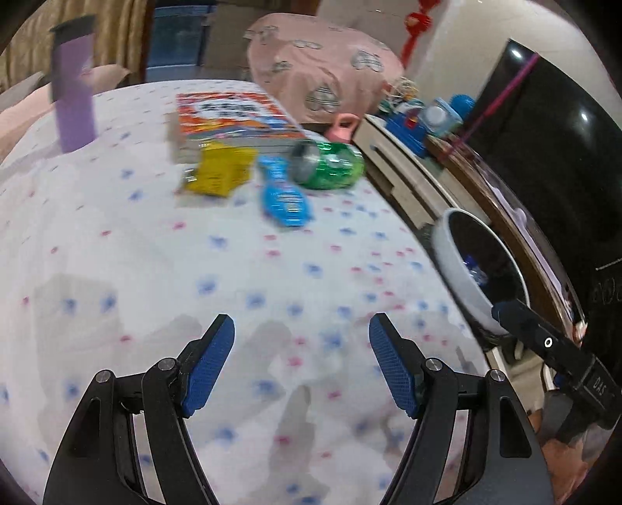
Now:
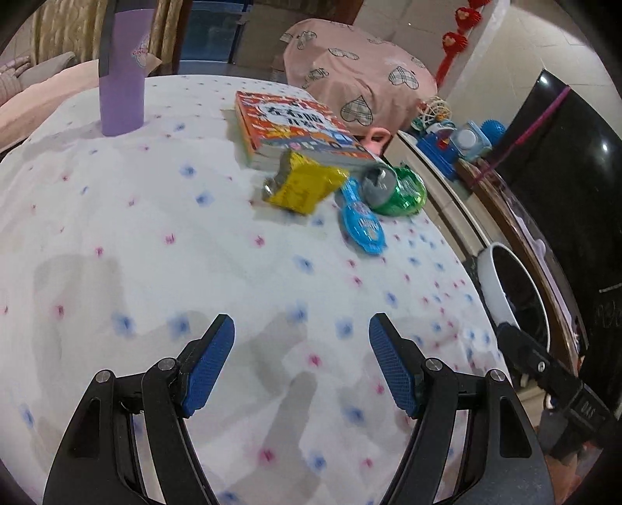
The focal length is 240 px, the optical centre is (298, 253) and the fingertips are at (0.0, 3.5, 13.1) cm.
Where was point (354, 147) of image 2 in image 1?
[285, 129]
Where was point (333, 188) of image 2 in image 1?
[249, 168]
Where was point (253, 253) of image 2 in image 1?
[172, 237]
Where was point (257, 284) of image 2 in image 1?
[173, 263]
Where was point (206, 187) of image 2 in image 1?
[140, 185]
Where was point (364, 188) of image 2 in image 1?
[294, 167]
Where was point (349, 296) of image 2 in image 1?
[263, 269]
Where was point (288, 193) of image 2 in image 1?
[202, 178]
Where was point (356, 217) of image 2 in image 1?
[277, 193]
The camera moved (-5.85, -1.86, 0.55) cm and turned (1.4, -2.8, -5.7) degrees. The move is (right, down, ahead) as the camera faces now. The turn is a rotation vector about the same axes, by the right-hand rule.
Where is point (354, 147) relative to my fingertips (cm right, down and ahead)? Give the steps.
In image 1: (285, 129)
Lens distortion: too large to triangulate
Depth ≈ 28.5 cm
Right of the camera ≈ 7.2 cm
Down from the camera ≈ -13.9 cm
Offset = (right, down, depth) − fingertips = (7.2, -13.9, 28.5) − (0.0, 3.5, 13.1) = (7.2, -17.4, 15.4) cm
Between the fingers? no
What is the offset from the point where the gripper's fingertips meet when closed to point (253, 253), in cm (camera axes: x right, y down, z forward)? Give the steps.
In image 1: (172, 237)
Lens distortion: too large to triangulate
Depth ≈ 17.3 cm
Right of the camera = (x − centre x) × depth ÷ focal length = (253 − 298) × 17.3 ÷ 240 = -3.2 cm
Down from the camera = (y − centre y) × depth ÷ focal length = (253 − 253) × 17.3 ÷ 240 = 0.0 cm
Offset = (right, down, depth) − fingertips = (-3.2, 0.0, 17.3) − (0.0, 3.5, 13.1) = (-3.2, -3.5, 4.2) cm
Between the fingers? no
